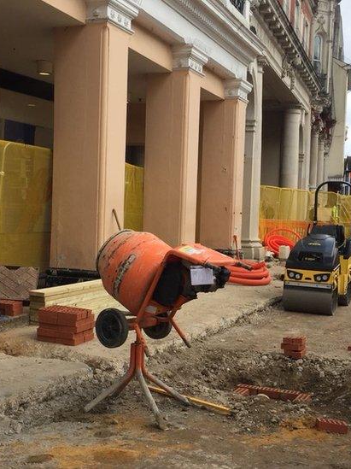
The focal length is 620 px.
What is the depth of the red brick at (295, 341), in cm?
751.6
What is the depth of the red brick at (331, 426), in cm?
503.9
